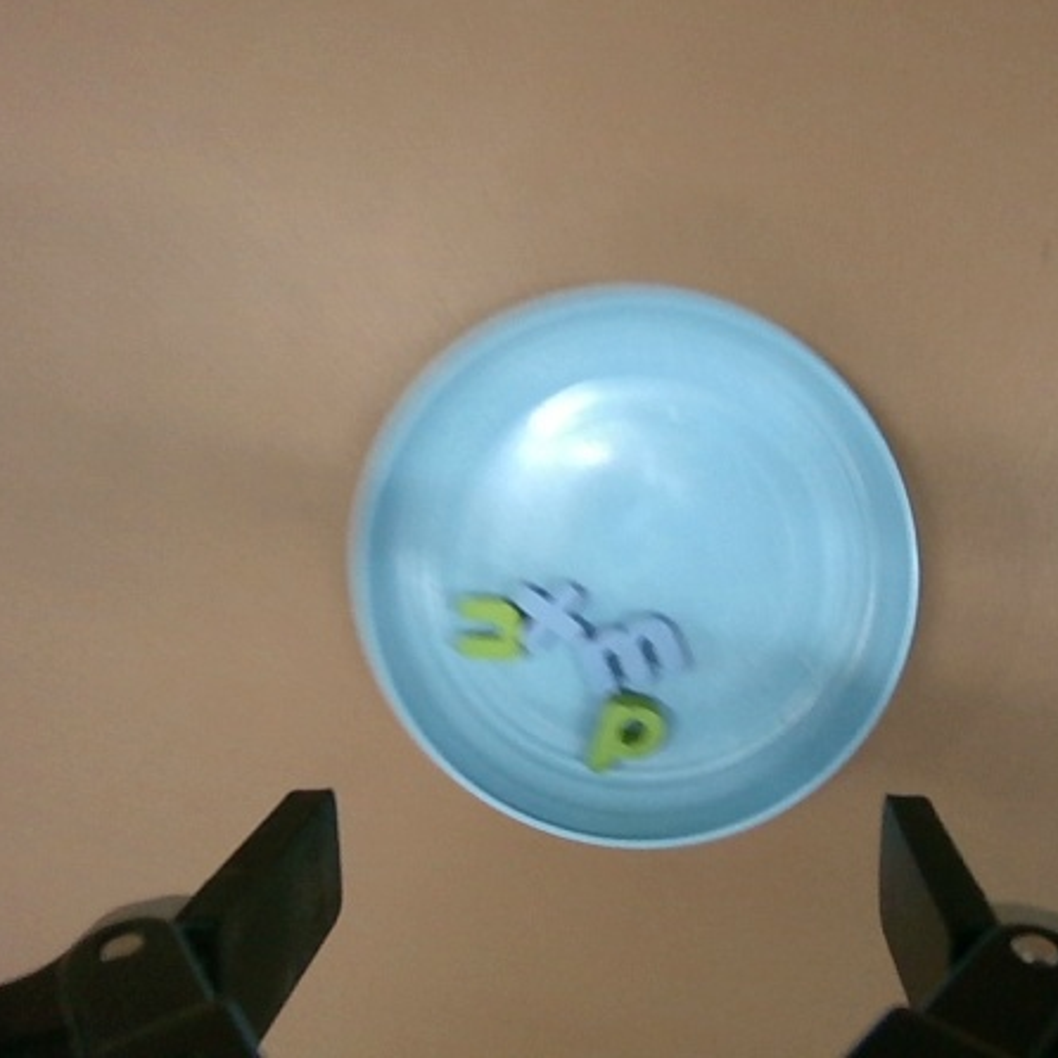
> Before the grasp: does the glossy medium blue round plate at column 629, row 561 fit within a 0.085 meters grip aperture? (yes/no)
No
